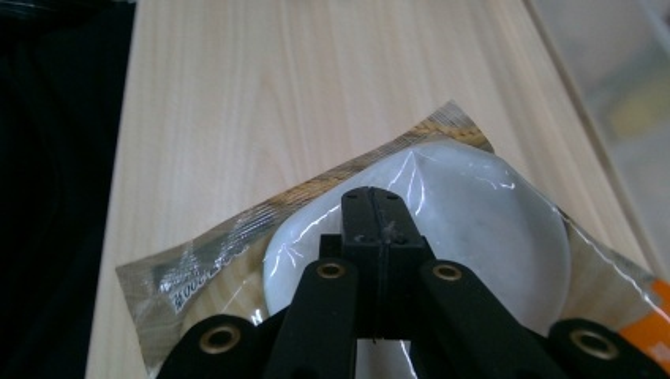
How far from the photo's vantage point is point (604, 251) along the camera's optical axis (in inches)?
4.41

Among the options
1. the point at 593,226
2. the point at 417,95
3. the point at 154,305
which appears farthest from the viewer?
the point at 417,95

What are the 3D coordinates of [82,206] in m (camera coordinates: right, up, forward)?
(-0.170, -0.011, 0.230)

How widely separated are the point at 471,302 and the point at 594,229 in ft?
0.35

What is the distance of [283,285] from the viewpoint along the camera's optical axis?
10.4cm

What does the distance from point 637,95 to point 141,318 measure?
0.19 m

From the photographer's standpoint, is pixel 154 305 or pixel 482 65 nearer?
pixel 154 305

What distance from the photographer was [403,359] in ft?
0.30

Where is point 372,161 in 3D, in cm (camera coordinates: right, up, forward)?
(1.5, 1.1, 14.2)

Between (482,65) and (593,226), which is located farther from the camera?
(482,65)

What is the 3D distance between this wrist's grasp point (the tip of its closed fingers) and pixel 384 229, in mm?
30

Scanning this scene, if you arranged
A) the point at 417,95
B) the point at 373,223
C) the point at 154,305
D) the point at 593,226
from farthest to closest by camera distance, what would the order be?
1. the point at 417,95
2. the point at 593,226
3. the point at 154,305
4. the point at 373,223

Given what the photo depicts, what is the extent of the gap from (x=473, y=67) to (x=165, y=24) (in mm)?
161

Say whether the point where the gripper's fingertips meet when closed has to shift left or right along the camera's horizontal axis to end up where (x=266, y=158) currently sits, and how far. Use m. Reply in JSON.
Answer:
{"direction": "left", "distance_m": 0.039}

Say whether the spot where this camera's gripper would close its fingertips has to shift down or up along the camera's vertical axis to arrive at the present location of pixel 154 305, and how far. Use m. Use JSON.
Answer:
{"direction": "down", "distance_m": 0.030}

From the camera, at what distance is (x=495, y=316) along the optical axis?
0.187ft

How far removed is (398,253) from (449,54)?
0.437 ft

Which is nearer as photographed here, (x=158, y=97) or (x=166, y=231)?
(x=166, y=231)

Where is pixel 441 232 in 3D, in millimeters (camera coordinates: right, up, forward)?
(37, -15, 118)

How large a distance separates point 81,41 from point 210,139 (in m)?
0.21

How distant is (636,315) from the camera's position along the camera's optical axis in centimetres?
9.6

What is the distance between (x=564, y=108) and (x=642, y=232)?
6.3 cm

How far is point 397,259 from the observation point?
2.99 inches

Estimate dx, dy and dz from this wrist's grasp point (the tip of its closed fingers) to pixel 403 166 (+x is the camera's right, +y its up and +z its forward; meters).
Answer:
(0.017, 0.015, 0.016)

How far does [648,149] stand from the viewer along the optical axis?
0.381ft

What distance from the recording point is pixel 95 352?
0.12 metres

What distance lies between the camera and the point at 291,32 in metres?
0.18
